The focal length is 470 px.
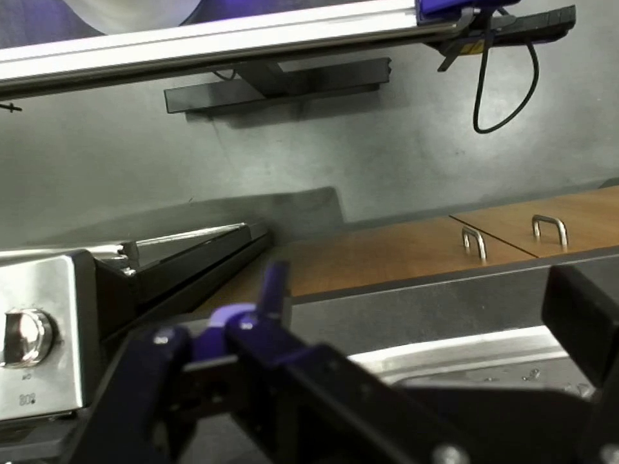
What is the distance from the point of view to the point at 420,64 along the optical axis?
1077mm

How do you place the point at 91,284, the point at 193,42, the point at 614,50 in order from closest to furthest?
the point at 193,42 < the point at 91,284 < the point at 614,50

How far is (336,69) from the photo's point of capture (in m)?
1.048

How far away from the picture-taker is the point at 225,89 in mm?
1087

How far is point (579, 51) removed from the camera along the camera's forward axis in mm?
1038

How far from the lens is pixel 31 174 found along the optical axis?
1.201 m

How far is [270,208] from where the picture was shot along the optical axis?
3.770ft

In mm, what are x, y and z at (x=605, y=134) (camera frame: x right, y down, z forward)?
(681, -225, 1055)

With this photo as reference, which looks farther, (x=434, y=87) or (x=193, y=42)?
(x=434, y=87)

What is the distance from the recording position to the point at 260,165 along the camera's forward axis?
1.139 metres

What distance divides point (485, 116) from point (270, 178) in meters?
0.525

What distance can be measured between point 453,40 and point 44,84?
366mm

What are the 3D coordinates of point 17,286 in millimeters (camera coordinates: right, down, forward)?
(-256, 48, 431)

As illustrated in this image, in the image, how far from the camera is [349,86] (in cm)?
105.1

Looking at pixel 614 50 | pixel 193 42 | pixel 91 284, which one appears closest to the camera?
pixel 193 42

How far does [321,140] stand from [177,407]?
1.046 metres

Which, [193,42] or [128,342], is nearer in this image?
[128,342]

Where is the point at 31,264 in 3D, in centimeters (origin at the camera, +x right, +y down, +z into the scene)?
(-24.8, 2.9, 43.7)

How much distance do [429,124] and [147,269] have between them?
758mm

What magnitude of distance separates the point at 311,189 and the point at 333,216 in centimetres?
8.5

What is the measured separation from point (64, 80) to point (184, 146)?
73.5 cm

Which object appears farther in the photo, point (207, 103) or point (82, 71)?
point (207, 103)

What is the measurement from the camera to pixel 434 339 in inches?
17.20
